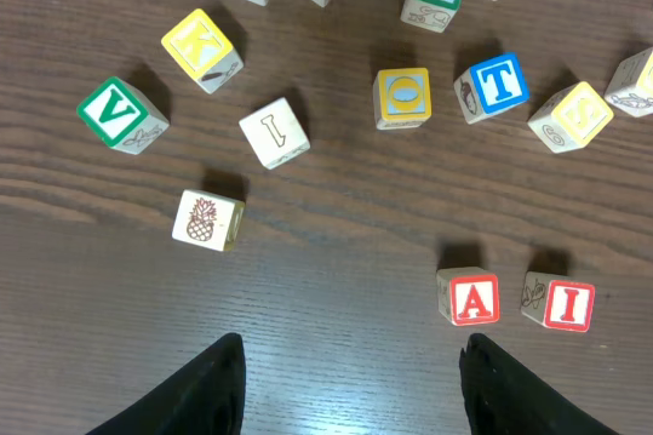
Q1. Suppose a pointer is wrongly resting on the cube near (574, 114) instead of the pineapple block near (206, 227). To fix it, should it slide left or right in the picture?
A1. left

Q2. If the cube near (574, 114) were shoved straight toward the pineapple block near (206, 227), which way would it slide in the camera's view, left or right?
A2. left

